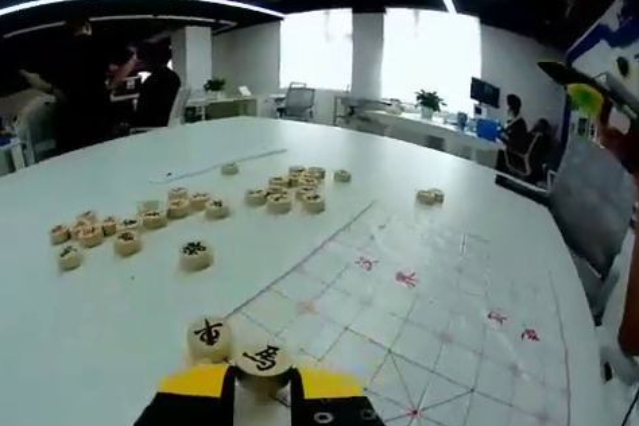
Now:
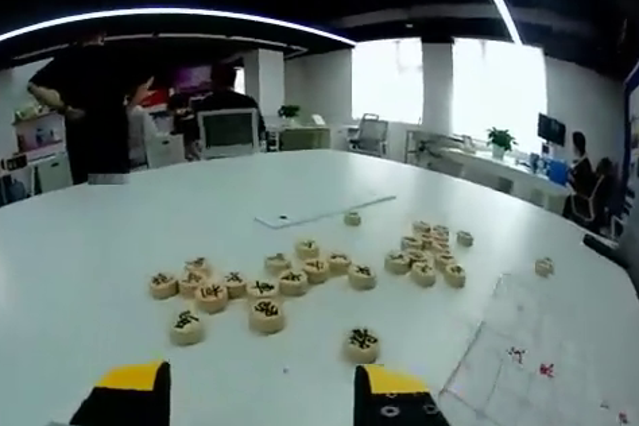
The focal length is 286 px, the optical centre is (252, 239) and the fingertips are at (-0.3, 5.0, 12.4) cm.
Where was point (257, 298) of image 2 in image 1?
[122, 230]
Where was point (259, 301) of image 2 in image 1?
[122, 232]
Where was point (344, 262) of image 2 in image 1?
[203, 198]
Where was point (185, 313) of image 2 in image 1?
[68, 247]
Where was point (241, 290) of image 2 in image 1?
[113, 228]
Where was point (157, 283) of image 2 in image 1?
[54, 232]
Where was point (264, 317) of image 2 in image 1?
[124, 242]
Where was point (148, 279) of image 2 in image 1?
[51, 233]
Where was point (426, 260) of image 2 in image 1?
[285, 193]
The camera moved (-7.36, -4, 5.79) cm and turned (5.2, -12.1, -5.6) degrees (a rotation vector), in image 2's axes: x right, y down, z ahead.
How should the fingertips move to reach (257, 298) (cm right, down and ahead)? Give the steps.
Match in image 1: (122, 230)
Lens distortion: too large to triangulate
Depth by eye: about 22.3 cm
Right of the camera = (x - centre x) * depth / focal length = (257 - 252) * 22.3 / 286 = 0.4 cm
Down from the camera = (y - centre y) * depth / focal length = (298 - 239) * 22.3 / 286 = 4.6 cm
Offset = (right, down, depth) - fingertips = (0.4, 4.6, 22.3) - (-0.3, 5.0, 12.4) = (0.7, -0.4, 9.9) cm
Is that point where the fingertips would close? no
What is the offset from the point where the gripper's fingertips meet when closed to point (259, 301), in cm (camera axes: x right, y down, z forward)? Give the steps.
Match in image 1: (122, 232)
Lens distortion: too large to triangulate
Depth by eye: about 21.6 cm
Right of the camera = (x - centre x) * depth / focal length = (259 - 252) * 21.6 / 286 = 0.5 cm
Down from the camera = (y - centre y) * depth / focal length = (301 - 239) * 21.6 / 286 = 4.7 cm
Offset = (right, down, depth) - fingertips = (0.5, 4.7, 21.6) - (-0.3, 5.0, 12.4) = (0.8, -0.3, 9.2) cm
Is that point where the fingertips would close? no
